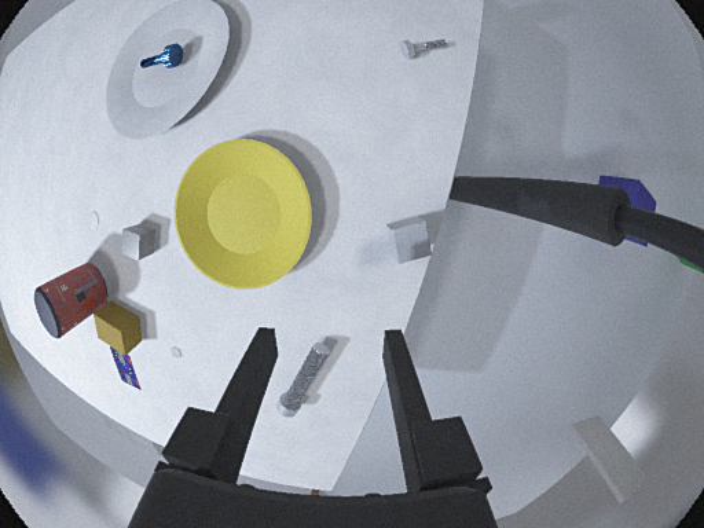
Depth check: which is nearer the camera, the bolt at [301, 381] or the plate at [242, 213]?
the plate
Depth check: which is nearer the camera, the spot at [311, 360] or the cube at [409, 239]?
the cube at [409, 239]
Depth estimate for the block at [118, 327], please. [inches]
approximately 9.3 in
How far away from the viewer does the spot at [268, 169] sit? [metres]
approximately 0.221 m
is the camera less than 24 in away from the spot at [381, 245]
yes
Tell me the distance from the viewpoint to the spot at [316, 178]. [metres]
approximately 0.235 m
